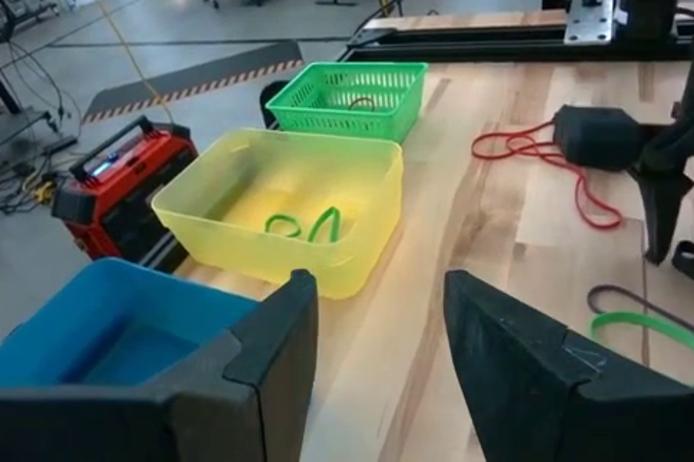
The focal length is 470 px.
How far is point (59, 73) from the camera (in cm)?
374.4
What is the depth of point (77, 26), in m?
4.690
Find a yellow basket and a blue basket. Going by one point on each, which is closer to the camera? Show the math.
Yellow basket: pixel (268, 173), depth ≈ 47.1 cm
Blue basket: pixel (130, 318), depth ≈ 35.9 cm
Comparison: 35.9 < 47.1
Closer: blue basket
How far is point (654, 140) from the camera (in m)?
0.281
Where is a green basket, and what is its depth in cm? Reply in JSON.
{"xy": [351, 99], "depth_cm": 56.7}
